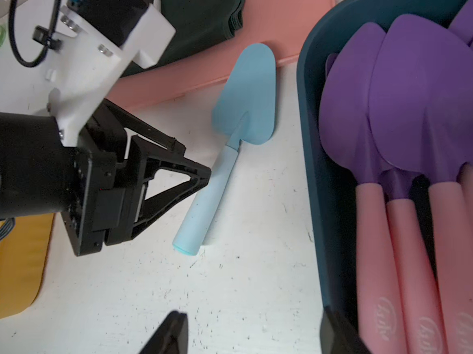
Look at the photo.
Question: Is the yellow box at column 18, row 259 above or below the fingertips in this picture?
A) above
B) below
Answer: A

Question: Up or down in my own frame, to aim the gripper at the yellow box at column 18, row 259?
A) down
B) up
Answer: A

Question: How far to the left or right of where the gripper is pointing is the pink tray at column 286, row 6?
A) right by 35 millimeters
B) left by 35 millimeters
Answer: A

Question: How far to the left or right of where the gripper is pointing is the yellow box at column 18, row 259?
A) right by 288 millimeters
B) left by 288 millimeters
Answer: B

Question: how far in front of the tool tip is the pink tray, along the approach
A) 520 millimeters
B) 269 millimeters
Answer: B

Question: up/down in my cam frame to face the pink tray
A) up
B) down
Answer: A

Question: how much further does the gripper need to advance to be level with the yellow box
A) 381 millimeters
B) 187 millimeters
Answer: B

